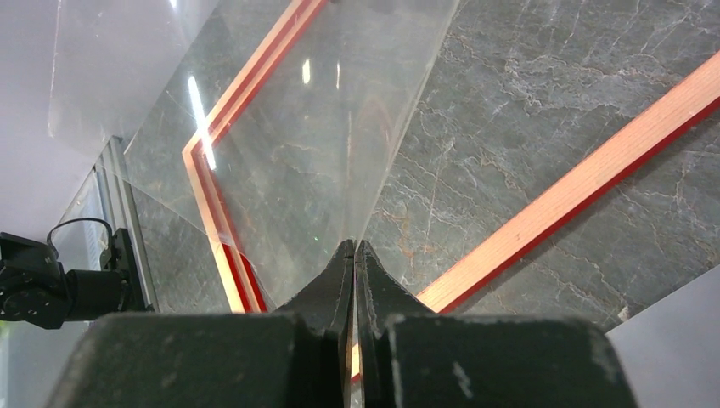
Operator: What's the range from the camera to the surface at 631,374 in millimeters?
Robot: 174 mm
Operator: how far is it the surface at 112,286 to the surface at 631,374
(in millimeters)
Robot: 525 mm
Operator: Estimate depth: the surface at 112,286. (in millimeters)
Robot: 458 mm
